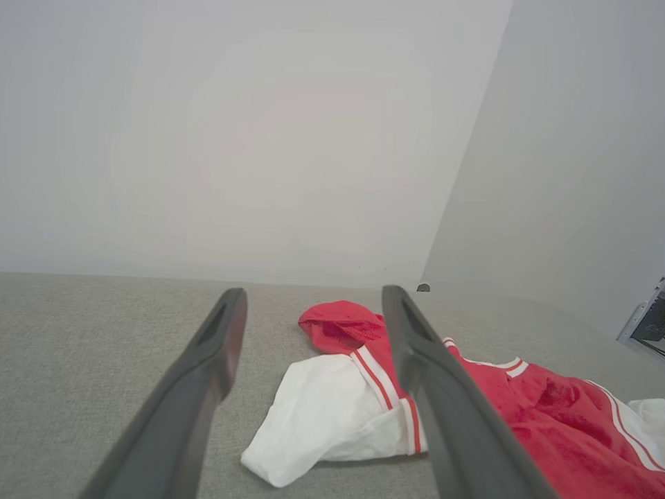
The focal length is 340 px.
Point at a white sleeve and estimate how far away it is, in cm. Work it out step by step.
Location: (327, 423)
Endpoints: (302, 361), (328, 460)
Span in the image = sqrt((328 - 302)^2 + (460 - 361)^2) = 102 px
Actual span ≈ 7.2 cm
Distance = focal length * actual span / span in the image = 340 * 7.2 / 102 = 24.0 cm
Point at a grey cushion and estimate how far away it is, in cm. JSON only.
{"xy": [25, 357], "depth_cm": 26.8}
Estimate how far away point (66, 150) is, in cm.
48.0
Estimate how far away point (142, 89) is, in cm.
47.9
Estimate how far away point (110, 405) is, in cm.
23.9
